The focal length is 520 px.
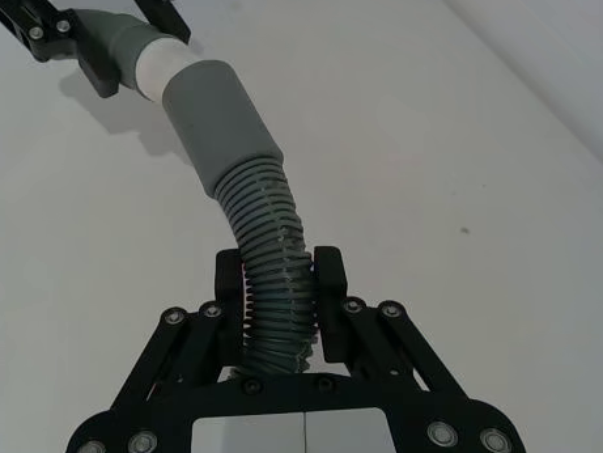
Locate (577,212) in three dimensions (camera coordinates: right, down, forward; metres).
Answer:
(0.171, -0.009, 0.333)

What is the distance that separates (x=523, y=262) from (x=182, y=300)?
19.3 centimetres

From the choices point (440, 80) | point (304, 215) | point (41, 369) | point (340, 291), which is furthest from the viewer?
point (440, 80)

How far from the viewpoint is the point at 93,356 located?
0.231m

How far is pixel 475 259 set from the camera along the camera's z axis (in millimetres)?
298

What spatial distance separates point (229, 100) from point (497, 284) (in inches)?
7.68

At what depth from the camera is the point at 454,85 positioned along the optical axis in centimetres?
38.4

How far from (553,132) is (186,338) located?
0.325m

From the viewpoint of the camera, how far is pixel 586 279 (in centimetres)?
30.5

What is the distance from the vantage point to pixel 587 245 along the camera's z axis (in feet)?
1.048

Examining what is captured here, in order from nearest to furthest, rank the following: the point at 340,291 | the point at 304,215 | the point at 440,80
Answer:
the point at 340,291 < the point at 304,215 < the point at 440,80

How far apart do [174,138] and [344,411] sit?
235 millimetres

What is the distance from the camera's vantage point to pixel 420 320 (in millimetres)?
271

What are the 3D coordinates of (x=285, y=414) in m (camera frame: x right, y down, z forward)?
(-0.004, 0.040, 0.111)

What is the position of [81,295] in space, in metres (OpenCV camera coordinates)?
(-0.108, 0.034, 0.246)

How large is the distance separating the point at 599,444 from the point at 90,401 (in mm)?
234

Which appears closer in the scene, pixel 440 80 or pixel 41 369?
pixel 41 369

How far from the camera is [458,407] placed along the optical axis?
0.115m

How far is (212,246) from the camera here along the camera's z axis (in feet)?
0.896

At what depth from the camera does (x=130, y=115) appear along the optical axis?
31.5 centimetres

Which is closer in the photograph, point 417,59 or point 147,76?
point 147,76

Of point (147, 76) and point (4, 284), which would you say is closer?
point (147, 76)

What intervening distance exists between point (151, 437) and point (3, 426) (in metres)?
0.145
